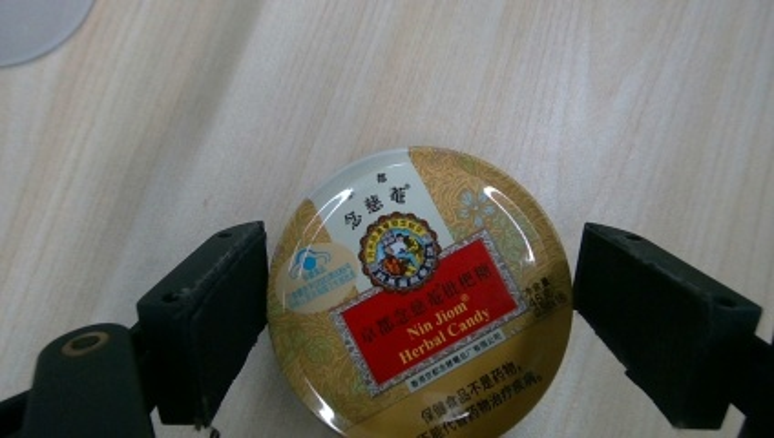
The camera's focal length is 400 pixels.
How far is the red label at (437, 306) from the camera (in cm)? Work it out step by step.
Real span ~ 3.6 cm
Edge pixels: (360, 348), (498, 274)
Span in the image = sqrt((498 - 360)**2 + (348 - 274)**2) = 157 px
Distance = focal length * real span / span in the image = 400 * 3.6 / 157 = 9.2 cm
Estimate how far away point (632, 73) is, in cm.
12.4
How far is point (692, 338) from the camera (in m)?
0.06
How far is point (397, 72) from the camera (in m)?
0.12
